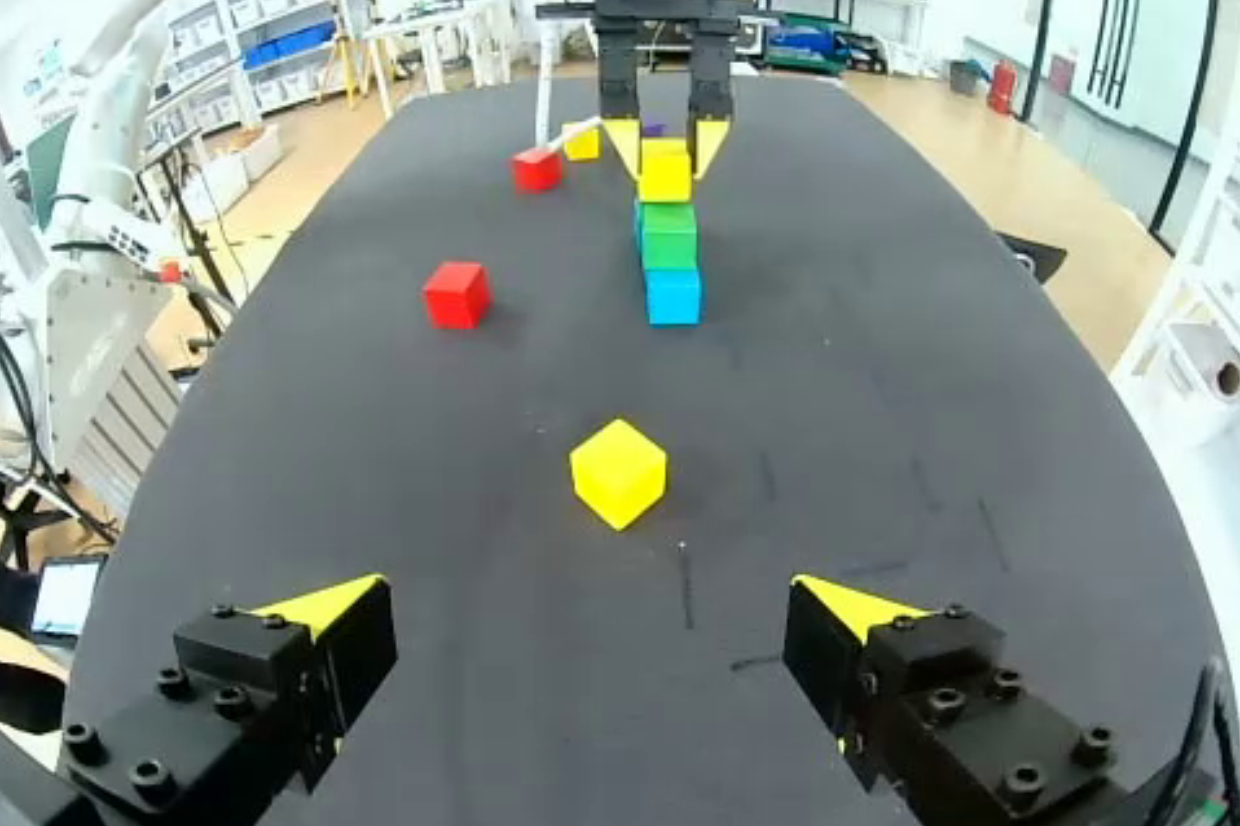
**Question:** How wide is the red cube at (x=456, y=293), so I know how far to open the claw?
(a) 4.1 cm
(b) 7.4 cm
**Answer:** (a)

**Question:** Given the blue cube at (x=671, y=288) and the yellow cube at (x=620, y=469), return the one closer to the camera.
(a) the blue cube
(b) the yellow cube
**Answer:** (b)

